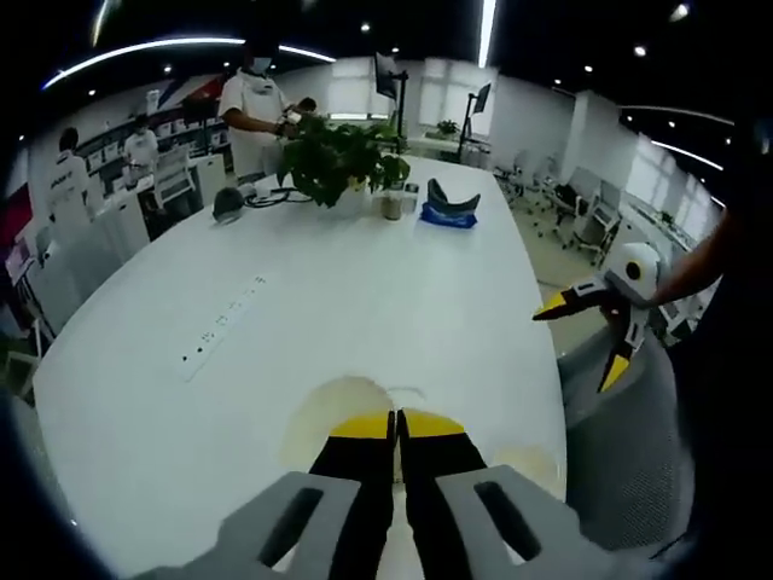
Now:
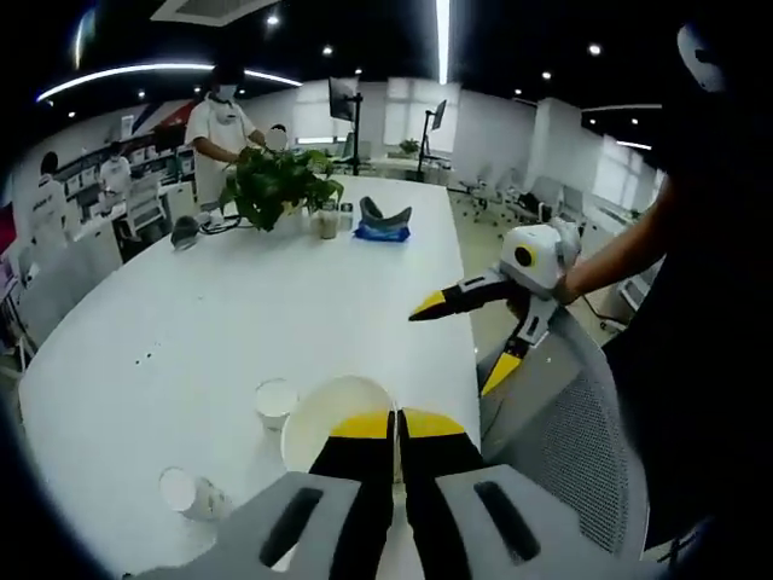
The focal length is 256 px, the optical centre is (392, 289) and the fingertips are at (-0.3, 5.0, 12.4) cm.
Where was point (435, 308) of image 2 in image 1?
[556, 309]
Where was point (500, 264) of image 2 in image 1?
[607, 273]
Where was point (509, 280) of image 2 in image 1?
[612, 289]
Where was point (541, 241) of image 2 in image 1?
[647, 258]
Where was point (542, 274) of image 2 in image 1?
[645, 288]
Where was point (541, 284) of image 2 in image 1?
[642, 296]
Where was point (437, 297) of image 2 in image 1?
[558, 299]
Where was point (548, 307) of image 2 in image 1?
[644, 316]
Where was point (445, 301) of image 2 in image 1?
[565, 303]
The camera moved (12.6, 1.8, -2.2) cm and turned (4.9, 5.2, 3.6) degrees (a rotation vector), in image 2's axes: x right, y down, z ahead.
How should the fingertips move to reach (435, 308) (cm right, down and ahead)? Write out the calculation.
In image 1: (556, 309)
Lens distortion: too large to triangulate
Depth by eye ≈ 29.2 cm
Right of the camera = (x − centre x) × depth / focal length = (435 − 392) × 29.2 / 256 = 4.9 cm
Down from the camera = (y − centre y) × depth / focal length = (308 − 289) × 29.2 / 256 = 2.2 cm
From the fingertips = (right, down, depth) − fingertips = (4.9, 2.2, 29.2) − (-0.3, 5.0, 12.4) = (5.2, -2.8, 16.8) cm
Between the fingers? no
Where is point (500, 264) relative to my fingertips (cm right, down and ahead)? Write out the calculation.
In image 1: (607, 273)
Lens distortion: too large to triangulate
Depth by eye ≈ 29.1 cm
Right of the camera ≈ 13.2 cm
Down from the camera ≈ -3.1 cm
From the fingertips = (right, down, depth) − fingertips = (13.2, -3.1, 29.1) − (-0.3, 5.0, 12.4) = (13.5, -8.1, 16.7) cm
Between the fingers? no
